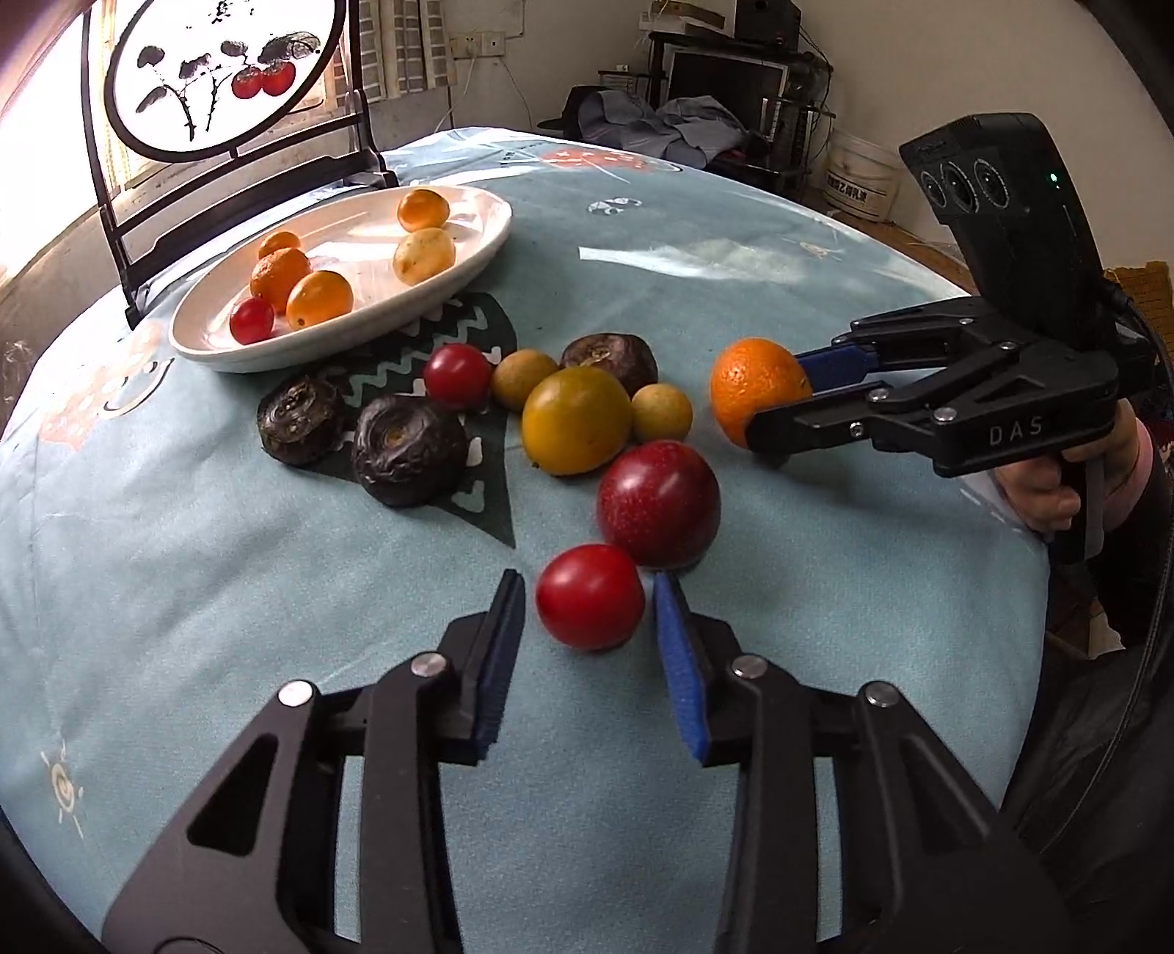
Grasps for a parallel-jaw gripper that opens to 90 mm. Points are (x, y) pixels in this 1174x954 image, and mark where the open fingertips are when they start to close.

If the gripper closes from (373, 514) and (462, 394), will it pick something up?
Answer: No

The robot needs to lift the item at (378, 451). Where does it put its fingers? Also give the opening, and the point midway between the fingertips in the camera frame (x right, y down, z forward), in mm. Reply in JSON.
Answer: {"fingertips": [[340, 499], [489, 428]], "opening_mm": 67, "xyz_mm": [-67, -1, 166]}

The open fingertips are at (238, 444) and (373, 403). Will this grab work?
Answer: Yes

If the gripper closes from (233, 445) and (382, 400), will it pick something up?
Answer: Yes

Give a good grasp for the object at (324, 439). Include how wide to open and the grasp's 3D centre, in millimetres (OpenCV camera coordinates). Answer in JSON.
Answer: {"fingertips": [[230, 459], [384, 389]], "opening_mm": 84, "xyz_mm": [-128, -18, 174]}

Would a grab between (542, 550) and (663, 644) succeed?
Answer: Yes

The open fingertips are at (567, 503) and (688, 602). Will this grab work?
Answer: Yes

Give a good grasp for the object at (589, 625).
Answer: [[496, 547], [765, 552]]

